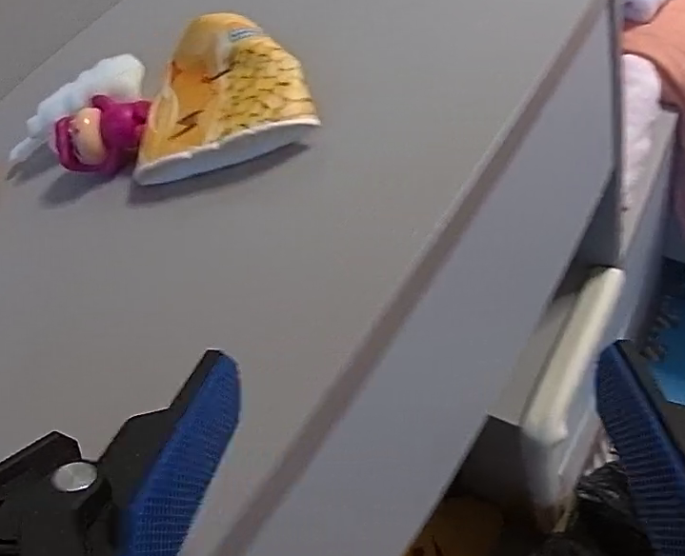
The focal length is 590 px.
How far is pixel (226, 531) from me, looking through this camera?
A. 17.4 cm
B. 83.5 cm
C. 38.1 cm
A
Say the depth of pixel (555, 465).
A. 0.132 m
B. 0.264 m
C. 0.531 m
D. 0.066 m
C
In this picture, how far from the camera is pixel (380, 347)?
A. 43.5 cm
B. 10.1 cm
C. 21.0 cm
C
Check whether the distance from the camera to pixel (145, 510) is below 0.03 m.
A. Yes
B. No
B
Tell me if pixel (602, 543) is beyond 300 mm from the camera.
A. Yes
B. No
A
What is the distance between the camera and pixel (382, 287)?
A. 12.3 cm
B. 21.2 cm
B
